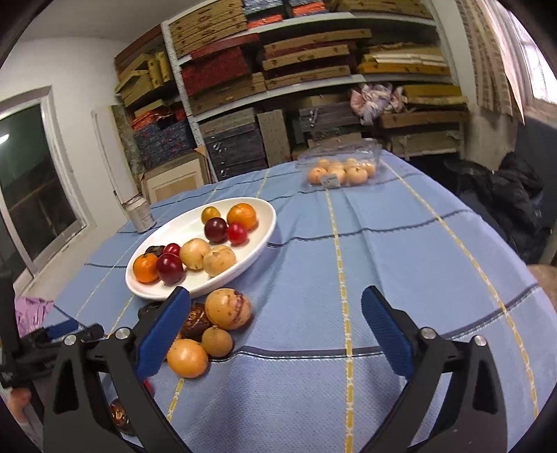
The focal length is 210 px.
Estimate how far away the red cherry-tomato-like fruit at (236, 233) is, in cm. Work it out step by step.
Physical span ≈ 3.2 cm
Endpoints: (232, 225), (242, 244)
Apparent span = √((242 − 232)² + (244 − 225)²) = 21 px
Depth = focal length × physical span / apparent span = 210 × 3.2 / 21 = 32.0 cm
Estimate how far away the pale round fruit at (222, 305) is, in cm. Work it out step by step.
Physical span ≈ 4.4 cm
Endpoints: (207, 295), (247, 322)
Apparent span = √((247 − 207)² + (322 − 295)²) = 48 px
Depth = focal length × physical span / apparent span = 210 × 4.4 / 48 = 19.3 cm
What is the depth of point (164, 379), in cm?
15.2
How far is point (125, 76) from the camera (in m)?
1.072
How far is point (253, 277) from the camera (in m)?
0.257
